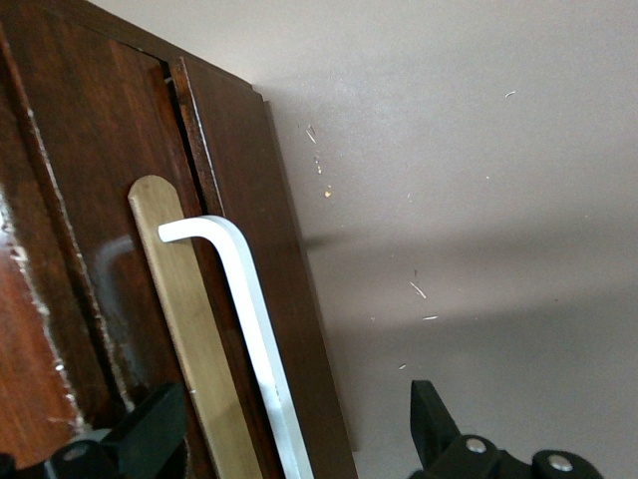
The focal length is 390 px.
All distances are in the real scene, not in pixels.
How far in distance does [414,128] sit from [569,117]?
97mm

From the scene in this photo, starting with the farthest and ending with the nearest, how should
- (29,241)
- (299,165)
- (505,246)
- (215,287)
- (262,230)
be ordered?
(299,165)
(505,246)
(262,230)
(215,287)
(29,241)

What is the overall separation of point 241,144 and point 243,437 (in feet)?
0.523

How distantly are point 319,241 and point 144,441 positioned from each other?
20.2 centimetres

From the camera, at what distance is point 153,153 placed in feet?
0.548

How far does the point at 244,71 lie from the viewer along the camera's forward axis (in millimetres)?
290

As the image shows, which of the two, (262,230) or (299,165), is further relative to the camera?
(299,165)

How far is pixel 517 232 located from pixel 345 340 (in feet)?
0.503

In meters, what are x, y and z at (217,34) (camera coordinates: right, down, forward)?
(-0.079, -0.158, 0.289)

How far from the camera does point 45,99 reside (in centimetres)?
12.1

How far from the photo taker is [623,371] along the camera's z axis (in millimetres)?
270

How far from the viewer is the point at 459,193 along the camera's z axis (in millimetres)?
271

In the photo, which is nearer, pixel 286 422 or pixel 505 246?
pixel 286 422

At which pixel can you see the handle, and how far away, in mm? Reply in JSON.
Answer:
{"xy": [250, 319], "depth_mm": 153}

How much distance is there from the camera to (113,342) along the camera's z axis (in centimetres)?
12.7

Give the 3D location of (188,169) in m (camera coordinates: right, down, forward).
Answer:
(-0.066, -0.037, 0.192)

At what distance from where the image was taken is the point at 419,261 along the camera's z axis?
0.288 m

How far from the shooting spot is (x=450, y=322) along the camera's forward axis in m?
0.292
